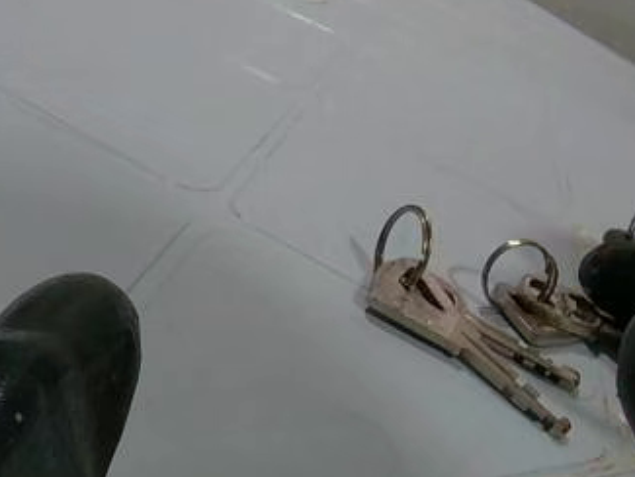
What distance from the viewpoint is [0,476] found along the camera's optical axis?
0.064 metres

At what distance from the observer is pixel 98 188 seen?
0.197 m

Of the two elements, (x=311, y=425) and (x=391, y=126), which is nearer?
(x=311, y=425)

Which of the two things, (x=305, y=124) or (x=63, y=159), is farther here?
(x=305, y=124)

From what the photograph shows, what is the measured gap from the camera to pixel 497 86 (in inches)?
17.47

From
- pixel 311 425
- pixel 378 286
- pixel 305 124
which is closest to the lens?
pixel 311 425

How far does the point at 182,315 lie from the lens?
0.165m

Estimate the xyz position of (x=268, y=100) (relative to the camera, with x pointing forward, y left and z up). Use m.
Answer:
(0.292, 0.017, 0.051)

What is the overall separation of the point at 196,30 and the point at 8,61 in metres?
0.107

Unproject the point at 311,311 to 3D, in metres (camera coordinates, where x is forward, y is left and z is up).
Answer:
(0.183, 0.001, -0.017)

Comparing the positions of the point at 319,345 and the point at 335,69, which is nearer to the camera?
the point at 319,345

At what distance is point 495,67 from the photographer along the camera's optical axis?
493 mm

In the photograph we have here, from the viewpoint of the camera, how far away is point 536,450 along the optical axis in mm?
168

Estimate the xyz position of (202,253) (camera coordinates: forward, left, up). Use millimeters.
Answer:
(188, 27, -3)

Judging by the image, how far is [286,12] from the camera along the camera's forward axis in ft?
1.358

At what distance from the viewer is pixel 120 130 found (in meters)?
0.229

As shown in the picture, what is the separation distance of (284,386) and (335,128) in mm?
150

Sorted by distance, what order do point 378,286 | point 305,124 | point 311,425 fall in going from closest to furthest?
point 311,425 < point 378,286 < point 305,124

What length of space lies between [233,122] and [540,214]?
0.374 feet

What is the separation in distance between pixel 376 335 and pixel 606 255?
0.330 ft

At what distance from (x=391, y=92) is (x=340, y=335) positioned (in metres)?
0.196

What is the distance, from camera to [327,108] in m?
0.306
